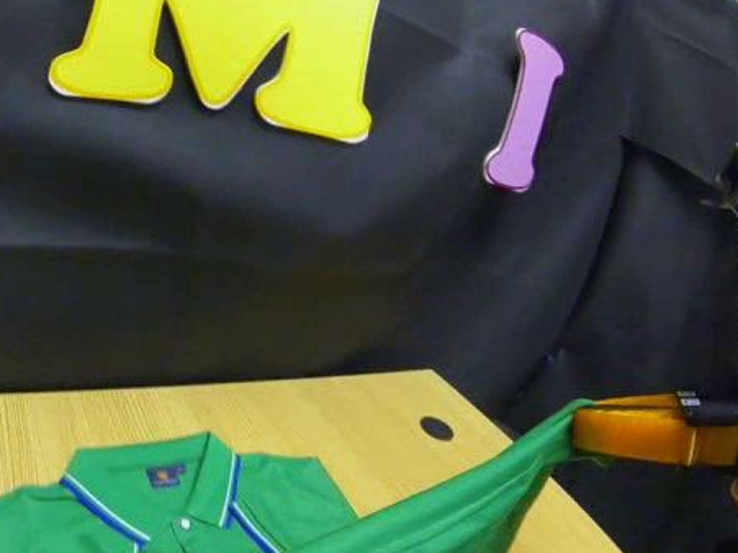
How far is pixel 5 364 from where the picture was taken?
0.412 m

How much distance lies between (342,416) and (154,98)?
452 mm

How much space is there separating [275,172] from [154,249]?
0.155 m

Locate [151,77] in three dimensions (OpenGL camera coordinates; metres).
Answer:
(-0.169, 0.208, -0.410)

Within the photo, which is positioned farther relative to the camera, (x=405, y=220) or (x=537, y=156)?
(x=537, y=156)

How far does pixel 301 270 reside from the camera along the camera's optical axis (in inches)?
23.42

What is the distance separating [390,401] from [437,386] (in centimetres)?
13.7

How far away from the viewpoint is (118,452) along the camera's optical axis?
400 millimetres

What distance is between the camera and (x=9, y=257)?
0.380m

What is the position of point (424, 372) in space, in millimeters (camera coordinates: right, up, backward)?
(96, -169, -853)

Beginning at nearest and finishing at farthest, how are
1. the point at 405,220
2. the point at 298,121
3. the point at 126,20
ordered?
1. the point at 126,20
2. the point at 298,121
3. the point at 405,220

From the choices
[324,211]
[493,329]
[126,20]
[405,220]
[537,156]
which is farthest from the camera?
[493,329]

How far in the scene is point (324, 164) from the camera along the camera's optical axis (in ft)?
1.822

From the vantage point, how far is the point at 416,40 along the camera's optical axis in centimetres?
56.1

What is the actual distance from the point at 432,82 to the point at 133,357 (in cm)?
50.0

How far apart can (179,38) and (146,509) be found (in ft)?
1.539

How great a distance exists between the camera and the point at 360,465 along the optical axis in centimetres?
54.1

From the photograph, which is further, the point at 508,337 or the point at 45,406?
the point at 508,337

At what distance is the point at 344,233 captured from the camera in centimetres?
59.9

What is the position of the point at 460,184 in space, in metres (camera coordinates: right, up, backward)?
(0.129, 0.137, -0.683)

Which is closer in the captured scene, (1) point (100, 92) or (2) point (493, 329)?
(1) point (100, 92)

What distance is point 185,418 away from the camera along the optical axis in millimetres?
501

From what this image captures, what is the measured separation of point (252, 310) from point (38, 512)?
0.344m
